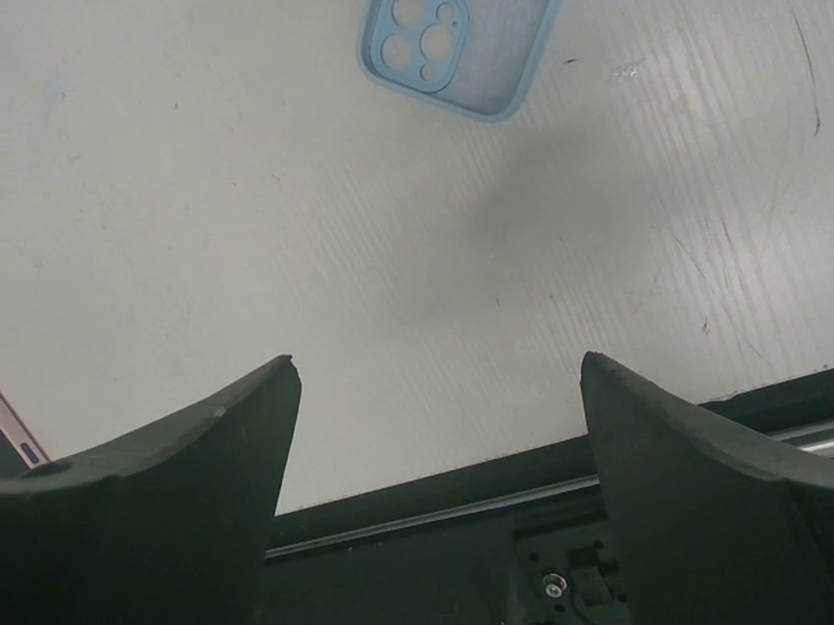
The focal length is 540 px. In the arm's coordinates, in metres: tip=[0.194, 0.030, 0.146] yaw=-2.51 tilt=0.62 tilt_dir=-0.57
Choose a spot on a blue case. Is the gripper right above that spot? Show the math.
Blue case: pixel (452, 33)
Where the gripper would land: (510, 255)
Gap right in the picture ~ -0.030 m
Gap up in the picture ~ 0.105 m
Picture right, in the arm's axes = (cos(yaw), sin(yaw)) = (cos(-2.51), sin(-2.51)) = (-0.807, -0.590)
Picture up, in the arm's axes = (-sin(yaw), cos(yaw)) = (0.590, -0.807)
Move = gap right * picture right + gap up * picture up = -0.030 * (-0.807, -0.590) + 0.105 * (0.590, -0.807) = (0.086, -0.067) m
Target = tip + move = (0.194, 0.030) + (0.086, -0.067) = (0.280, -0.037) m
Distance to move = sqrt(0.086**2 + (-0.067)**2) = 0.109 m
Lined up (within 0.02 m)? 0.109 >= 0.02, so no
